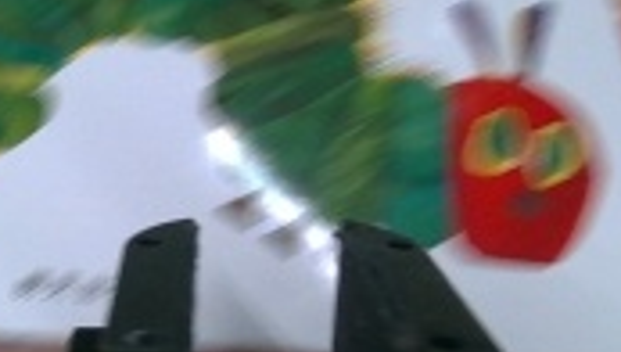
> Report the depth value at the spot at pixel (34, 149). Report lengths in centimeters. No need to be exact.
Looks like 16 cm.
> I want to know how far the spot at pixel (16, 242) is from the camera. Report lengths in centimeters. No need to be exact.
15 cm.
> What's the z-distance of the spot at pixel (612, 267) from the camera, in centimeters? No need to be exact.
Roughly 15 cm from the viewpoint.
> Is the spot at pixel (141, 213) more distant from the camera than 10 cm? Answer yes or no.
Yes.
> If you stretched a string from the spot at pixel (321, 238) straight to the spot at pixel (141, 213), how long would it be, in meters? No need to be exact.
It comes to 0.04 m.
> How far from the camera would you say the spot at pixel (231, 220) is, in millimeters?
About 153 mm.
